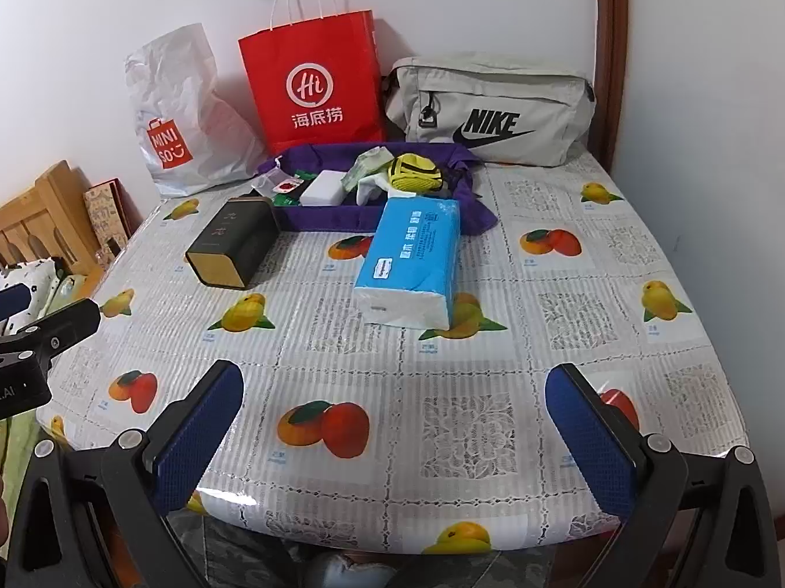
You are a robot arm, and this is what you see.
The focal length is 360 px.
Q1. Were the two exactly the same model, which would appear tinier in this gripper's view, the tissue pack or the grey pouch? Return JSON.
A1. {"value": "the grey pouch"}

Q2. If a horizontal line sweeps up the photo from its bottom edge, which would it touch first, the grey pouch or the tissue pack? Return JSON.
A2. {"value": "the tissue pack"}

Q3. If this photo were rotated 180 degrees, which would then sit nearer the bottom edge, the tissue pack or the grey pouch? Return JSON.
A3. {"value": "the grey pouch"}

